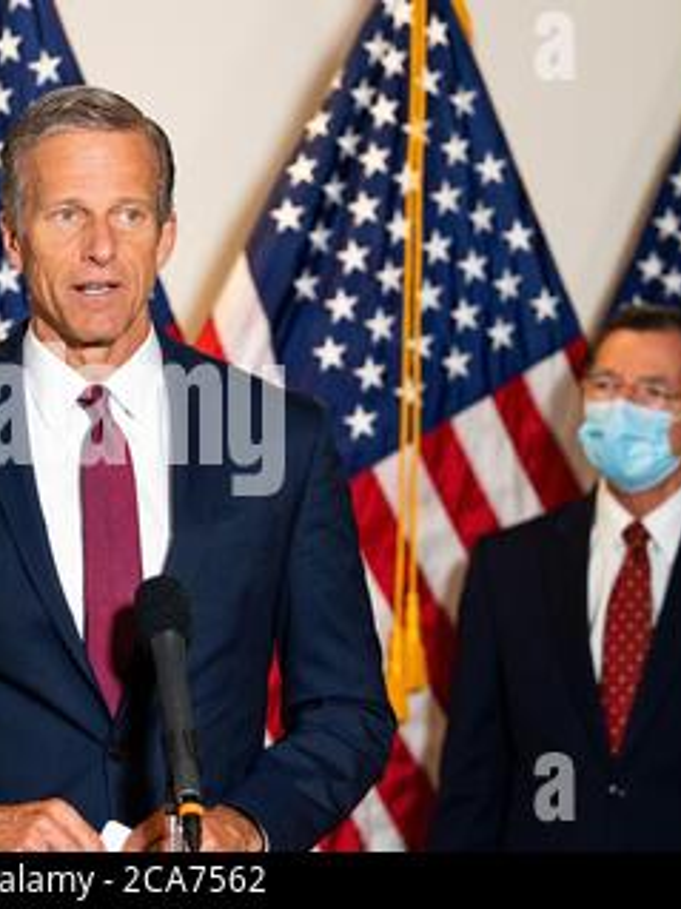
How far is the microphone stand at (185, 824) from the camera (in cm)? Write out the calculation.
Edge pixels: (185, 791), (185, 852)
Physical size across the view ≈ 4.6 cm
Size in the image = 852 - 791 = 61 px
Focal length ≈ 2190 px
Distance = focal length * physical size / size in the image = 2190 * 4.6 / 61 = 165.1 cm
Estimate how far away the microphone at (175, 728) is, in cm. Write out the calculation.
Edge pixels: (158, 575), (177, 850)
Physical size across the view ≈ 22.5 cm
Size in the image = sqrt((177 - 158)^2 + (850 - 575)^2) = 276 px
Distance = focal length * physical size / size in the image = 2190 * 22.5 / 276 = 178.5 cm
